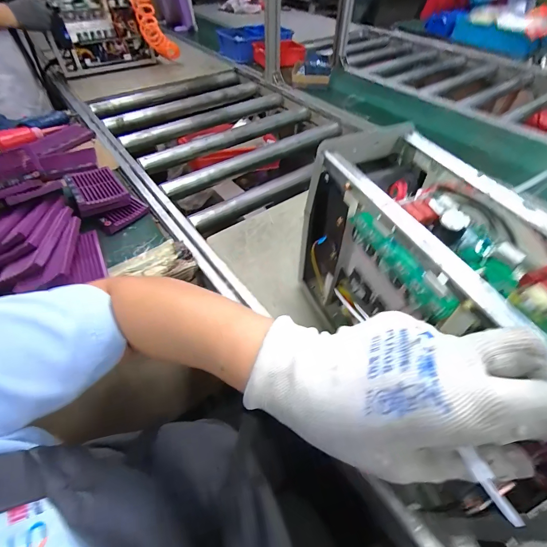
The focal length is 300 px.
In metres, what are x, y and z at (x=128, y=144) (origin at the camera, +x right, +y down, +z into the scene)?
(-0.421, -0.375, 0.877)

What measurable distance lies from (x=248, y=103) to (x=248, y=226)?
699mm

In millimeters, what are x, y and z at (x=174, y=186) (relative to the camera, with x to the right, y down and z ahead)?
(-241, -212, 735)

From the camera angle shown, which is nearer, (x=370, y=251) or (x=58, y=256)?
(x=370, y=251)

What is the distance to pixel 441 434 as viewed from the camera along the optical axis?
12.2 centimetres

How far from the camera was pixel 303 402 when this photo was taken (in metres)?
0.157

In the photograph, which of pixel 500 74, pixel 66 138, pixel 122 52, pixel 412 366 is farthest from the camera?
pixel 500 74

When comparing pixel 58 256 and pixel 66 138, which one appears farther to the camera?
pixel 66 138

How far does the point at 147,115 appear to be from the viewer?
3.251 ft

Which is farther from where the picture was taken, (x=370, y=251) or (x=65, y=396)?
(x=370, y=251)

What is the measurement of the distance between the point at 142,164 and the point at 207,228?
11.86 inches

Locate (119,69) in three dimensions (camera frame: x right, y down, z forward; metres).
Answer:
(-0.598, -0.788, 1.169)

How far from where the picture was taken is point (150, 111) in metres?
0.989

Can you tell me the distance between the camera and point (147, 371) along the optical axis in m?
0.600

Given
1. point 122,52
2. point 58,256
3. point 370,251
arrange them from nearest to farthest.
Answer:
point 370,251 < point 58,256 < point 122,52

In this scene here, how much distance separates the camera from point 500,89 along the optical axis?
1254 millimetres

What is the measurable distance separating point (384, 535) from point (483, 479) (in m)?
0.395

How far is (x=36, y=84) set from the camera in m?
1.010

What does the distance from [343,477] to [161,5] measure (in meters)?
2.138

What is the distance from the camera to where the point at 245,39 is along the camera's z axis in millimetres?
1333

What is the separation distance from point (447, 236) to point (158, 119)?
96.8 centimetres

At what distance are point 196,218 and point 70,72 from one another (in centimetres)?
97.1

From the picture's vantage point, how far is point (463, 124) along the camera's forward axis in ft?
2.845
